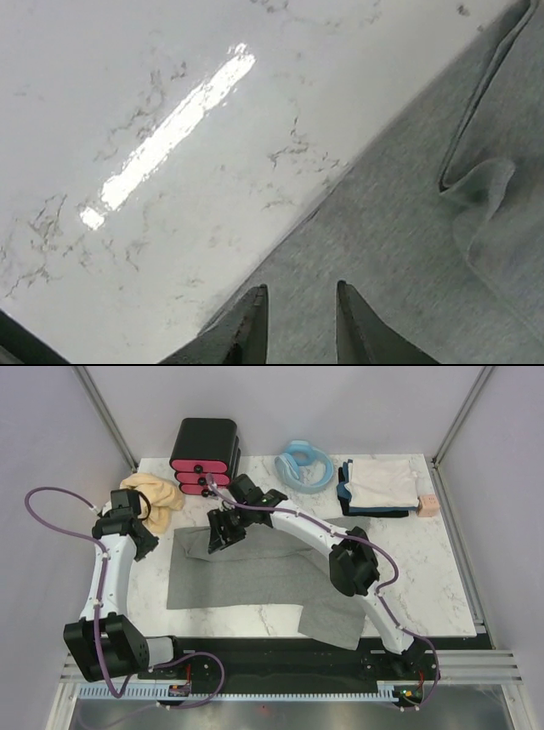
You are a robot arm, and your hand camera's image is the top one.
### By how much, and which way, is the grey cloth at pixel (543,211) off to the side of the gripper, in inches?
5.6 inches right

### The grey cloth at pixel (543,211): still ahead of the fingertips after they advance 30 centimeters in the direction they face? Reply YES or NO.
NO

